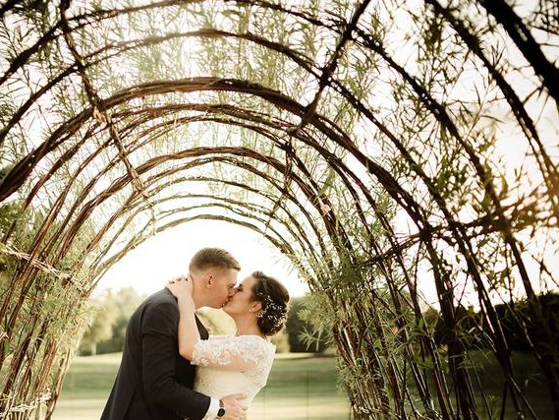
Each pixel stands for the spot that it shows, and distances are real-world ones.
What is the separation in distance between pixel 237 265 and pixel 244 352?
22.6 inches

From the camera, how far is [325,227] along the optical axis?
3709 mm

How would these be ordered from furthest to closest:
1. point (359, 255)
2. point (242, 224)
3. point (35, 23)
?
point (242, 224)
point (359, 255)
point (35, 23)

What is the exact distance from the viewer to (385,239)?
323 cm

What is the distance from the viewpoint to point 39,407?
375 cm

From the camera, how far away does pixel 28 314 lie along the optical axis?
318 cm

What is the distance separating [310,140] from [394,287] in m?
0.85

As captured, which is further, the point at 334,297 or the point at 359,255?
the point at 334,297

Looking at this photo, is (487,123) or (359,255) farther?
(359,255)

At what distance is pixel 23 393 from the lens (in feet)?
11.4

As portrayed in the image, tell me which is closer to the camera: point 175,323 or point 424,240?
point 424,240

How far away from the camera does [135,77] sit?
3060 millimetres

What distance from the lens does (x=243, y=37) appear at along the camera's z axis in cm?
260

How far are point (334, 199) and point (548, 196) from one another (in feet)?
7.33

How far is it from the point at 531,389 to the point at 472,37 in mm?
12997

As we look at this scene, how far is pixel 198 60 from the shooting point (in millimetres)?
3076

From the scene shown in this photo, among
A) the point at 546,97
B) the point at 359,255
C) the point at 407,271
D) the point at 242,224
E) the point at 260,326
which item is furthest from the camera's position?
the point at 242,224

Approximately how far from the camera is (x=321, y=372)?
24.7 metres

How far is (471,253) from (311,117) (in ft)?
3.44

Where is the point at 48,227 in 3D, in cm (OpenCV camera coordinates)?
(-126, 10, 307)

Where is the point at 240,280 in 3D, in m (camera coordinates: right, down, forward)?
(-0.27, 0.48, 3.96)

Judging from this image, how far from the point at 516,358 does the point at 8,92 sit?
1399 centimetres

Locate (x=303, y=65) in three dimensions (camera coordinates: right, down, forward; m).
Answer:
(0.10, -0.65, 2.63)
